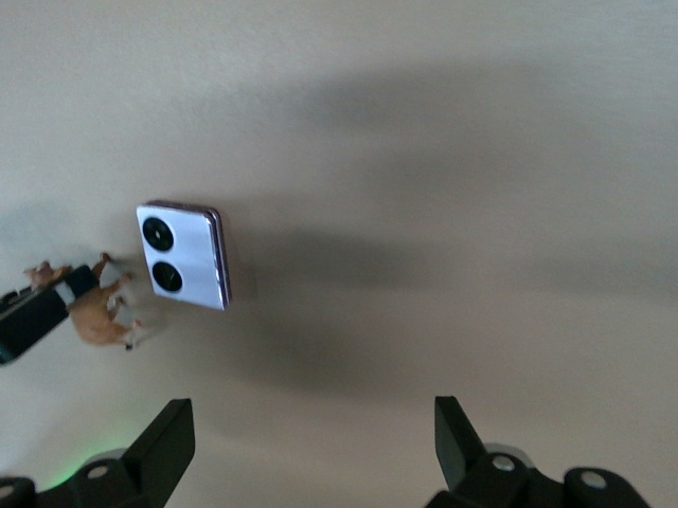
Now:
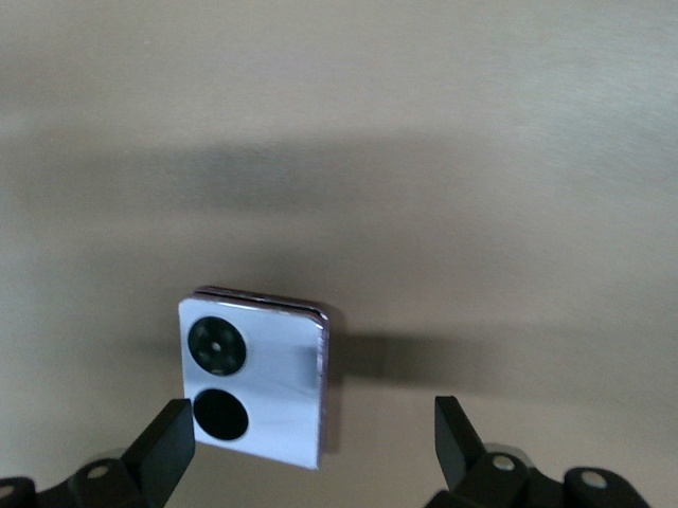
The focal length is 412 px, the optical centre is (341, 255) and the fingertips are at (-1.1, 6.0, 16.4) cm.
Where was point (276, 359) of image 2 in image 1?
[189, 242]
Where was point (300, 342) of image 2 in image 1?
[199, 231]
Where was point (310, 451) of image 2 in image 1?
[218, 298]
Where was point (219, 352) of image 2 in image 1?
[159, 238]
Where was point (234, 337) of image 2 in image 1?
[166, 229]
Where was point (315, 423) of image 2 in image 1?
[216, 281]
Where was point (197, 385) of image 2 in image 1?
[152, 258]
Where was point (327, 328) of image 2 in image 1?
[217, 224]
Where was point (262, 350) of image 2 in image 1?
[182, 237]
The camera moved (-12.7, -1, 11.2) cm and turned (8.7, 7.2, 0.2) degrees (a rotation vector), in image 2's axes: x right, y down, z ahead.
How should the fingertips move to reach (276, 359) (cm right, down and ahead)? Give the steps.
In image 1: (189, 242)
Lens distortion: small
Corrected for the turn = (189, 242) rotated by (-8.7, -7.2, -0.2) degrees = (126, 307)
Disparity in x = 126 - 276 = -150 px
Pixels from centre = 126 - 341 = -215 px
Depth = (focal length * move right - pixels from centre * move ahead) / disparity = (412 * (-12.7) - (-215) * 11.2) / (-150) = (-5232.4 - (-2408)) / (-150) = -2824.4 / (-150) = 18.8 cm
Right of the camera = (x - centre x) * depth / focal length = (276 - 341) * 18.8 / 412 = -3.0 cm
Down from the camera = (y - centre y) * depth / focal length = (359 - 255) * 18.8 / 412 = 4.7 cm
From the fingertips = (right, down, depth) - fingertips = (-3.0, 4.7, 18.8) - (-1.1, 6.0, 16.4) = (-1.9, -1.3, 2.4) cm
Between the fingers? no
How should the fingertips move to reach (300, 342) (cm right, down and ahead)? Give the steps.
In image 1: (199, 231)
Lens distortion: small
Corrected for the turn = (199, 231) rotated by (-8.7, -7.2, -0.2) degrees = (138, 295)
Disparity in x = 138 - 300 = -162 px
Pixels from centre = 138 - 341 = -203 px
Depth = (focal length * move right - pixels from centre * move ahead) / disparity = (412 * (-12.7) - (-203) * 11.2) / (-162) = (-5232.4 - (-2273.6)) / (-162) = -2958.8 / (-162) = 18.3 cm
Right of the camera = (x - centre x) * depth / focal length = (300 - 341) * 18.3 / 412 = -1.8 cm
Down from the camera = (y - centre y) * depth / focal length = (342 - 255) * 18.3 / 412 = 3.9 cm
From the fingertips = (right, down, depth) - fingertips = (-1.8, 3.9, 18.3) - (-1.1, 6.0, 16.4) = (-0.7, -2.1, 1.9) cm
Between the fingers? no
